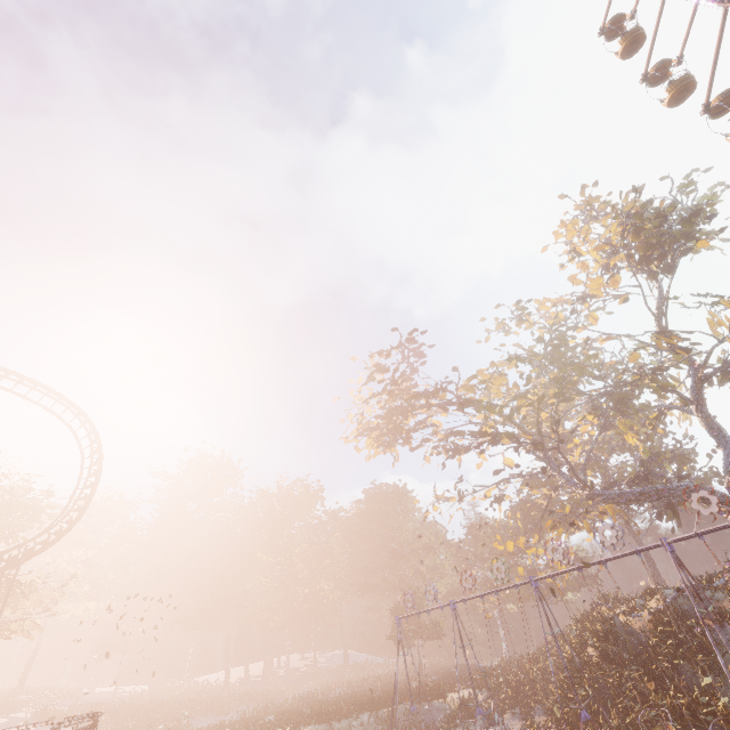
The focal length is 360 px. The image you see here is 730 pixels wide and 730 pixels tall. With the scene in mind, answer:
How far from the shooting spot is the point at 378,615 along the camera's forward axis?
3130 inches

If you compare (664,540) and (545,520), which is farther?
(545,520)

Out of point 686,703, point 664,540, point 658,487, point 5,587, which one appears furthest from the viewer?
point 5,587

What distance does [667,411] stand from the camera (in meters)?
30.1

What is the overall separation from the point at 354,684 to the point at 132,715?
26394 mm

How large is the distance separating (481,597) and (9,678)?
109 metres

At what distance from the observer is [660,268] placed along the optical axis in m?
28.8

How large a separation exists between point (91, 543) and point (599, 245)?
76.6 m

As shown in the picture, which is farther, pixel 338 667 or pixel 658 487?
pixel 338 667

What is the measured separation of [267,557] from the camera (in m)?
65.2

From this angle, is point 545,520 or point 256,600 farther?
point 256,600

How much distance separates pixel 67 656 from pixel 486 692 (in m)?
80.9

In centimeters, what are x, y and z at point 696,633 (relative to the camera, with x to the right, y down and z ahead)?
(1531, 1241, 1686)

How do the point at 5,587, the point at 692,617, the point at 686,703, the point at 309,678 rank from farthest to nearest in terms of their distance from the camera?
1. the point at 309,678
2. the point at 5,587
3. the point at 692,617
4. the point at 686,703

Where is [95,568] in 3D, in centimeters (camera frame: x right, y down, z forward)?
(-3889, 2935, 5262)

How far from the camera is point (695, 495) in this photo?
39.0 ft

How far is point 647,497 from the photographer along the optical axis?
23.3 m

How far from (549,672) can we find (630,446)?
29.2 m

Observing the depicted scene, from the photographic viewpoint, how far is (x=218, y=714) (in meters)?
44.5

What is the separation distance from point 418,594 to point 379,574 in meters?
13.9

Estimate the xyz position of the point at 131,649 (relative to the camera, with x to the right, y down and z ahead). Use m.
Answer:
(-39.68, 48.41, 62.09)

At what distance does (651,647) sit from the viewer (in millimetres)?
17125

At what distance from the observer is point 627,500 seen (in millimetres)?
23703
